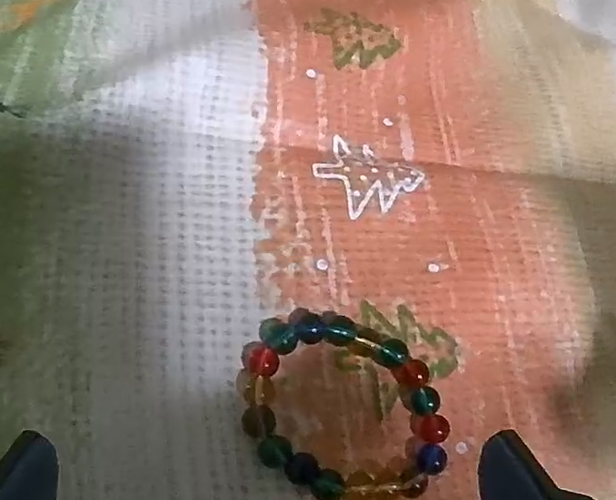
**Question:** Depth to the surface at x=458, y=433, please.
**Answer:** 16.9cm

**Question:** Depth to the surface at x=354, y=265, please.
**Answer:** 18.7cm

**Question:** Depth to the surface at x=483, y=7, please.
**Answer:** 27.7cm

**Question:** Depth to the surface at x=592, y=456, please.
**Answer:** 17.7cm

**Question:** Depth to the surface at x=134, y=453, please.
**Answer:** 14.1cm

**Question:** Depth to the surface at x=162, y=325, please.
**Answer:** 16.1cm

